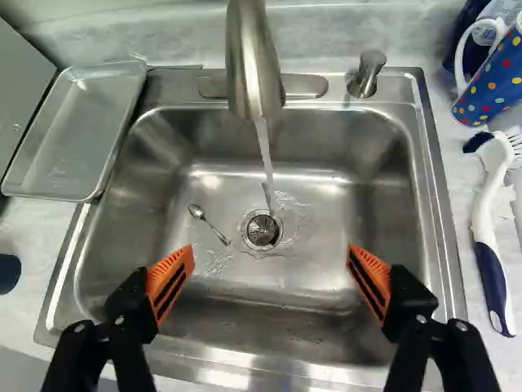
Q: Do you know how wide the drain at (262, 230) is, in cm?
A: Looks like 10.7 centimeters.
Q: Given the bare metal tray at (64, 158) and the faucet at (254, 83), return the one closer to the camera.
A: I'd say the faucet.
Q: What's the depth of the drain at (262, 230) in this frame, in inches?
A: 20.9 inches or so.
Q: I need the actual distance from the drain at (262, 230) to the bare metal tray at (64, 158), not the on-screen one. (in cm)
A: My estimate is 45.7 centimeters.
